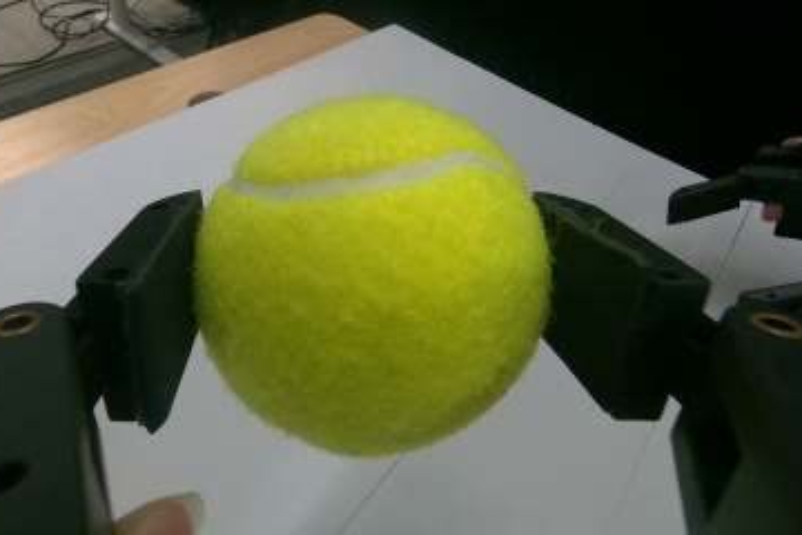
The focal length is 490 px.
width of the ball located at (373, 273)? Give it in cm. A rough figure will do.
7
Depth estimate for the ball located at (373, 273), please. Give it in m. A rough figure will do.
0.07
